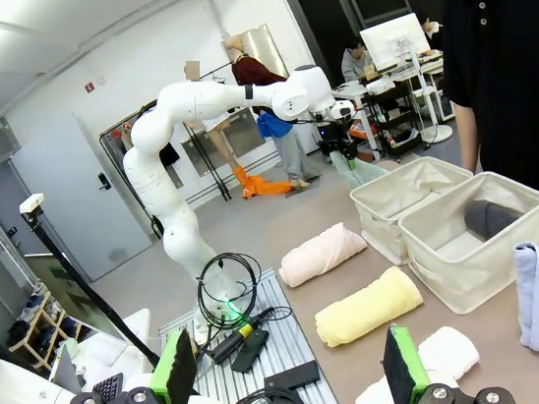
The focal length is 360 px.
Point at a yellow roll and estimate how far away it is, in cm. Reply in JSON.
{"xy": [391, 296], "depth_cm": 69.3}
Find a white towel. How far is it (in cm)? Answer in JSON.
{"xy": [448, 353], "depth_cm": 51.8}
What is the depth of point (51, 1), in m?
1.73
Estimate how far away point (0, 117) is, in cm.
311.5
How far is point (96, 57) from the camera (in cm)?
338.2
